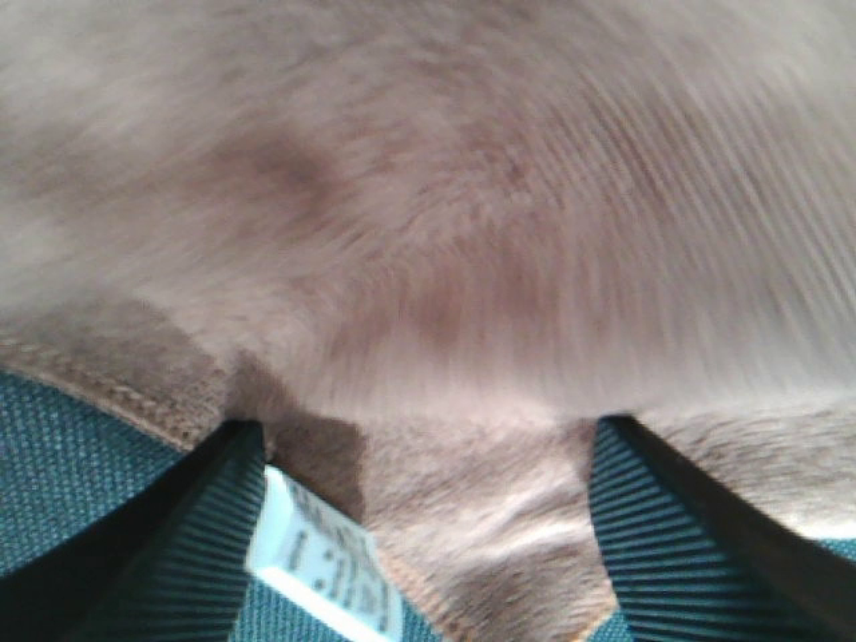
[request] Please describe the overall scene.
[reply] A soft, brownish-pink cloth with a stitched edge fills most of the view and lies over a teal woven surface. A white label with blurred markings is near the bottom, and dark, ridged gripper fingers appear at the lower left and lower right.
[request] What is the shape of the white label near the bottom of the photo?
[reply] The visible part of the label is roughly rectangular.
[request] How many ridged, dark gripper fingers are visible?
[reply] Two ridged, dark gripper fingers are visible.
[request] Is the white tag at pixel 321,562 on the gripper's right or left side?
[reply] left
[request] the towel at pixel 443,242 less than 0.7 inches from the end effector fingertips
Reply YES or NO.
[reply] NO
